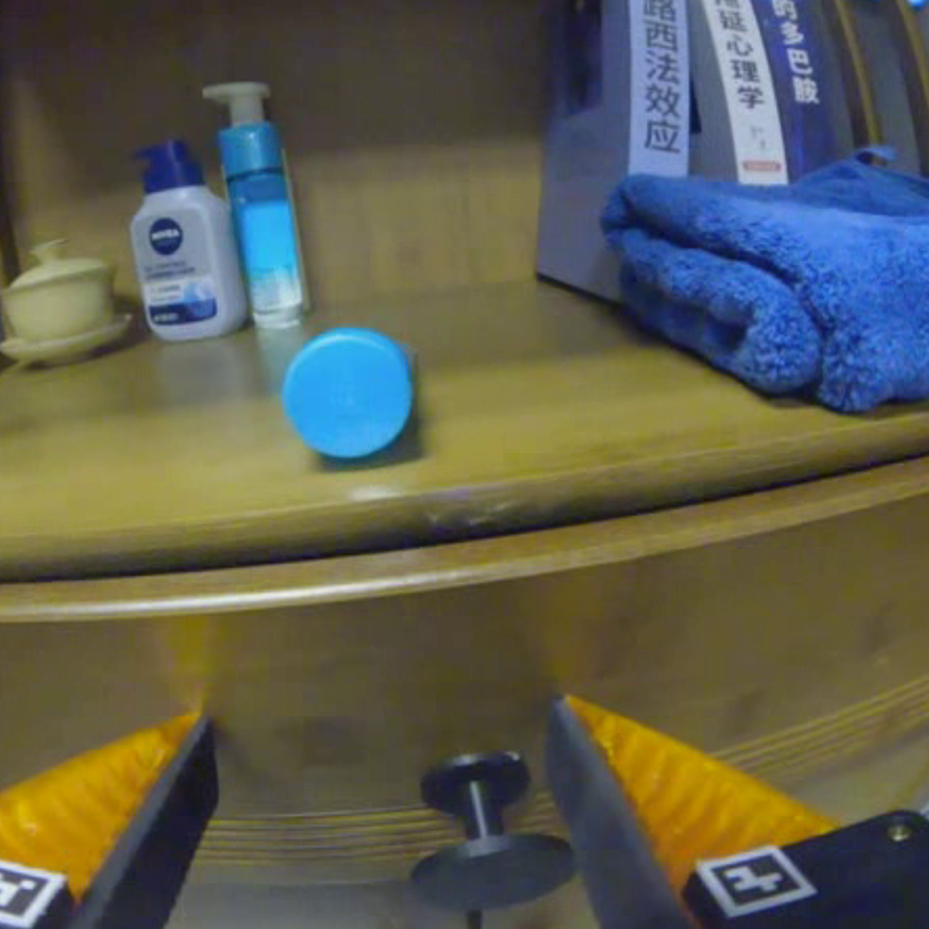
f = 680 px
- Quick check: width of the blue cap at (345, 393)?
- 0.031 m
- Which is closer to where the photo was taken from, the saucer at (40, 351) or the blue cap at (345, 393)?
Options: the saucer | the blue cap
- the blue cap
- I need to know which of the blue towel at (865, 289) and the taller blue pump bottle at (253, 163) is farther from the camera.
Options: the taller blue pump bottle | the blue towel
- the taller blue pump bottle
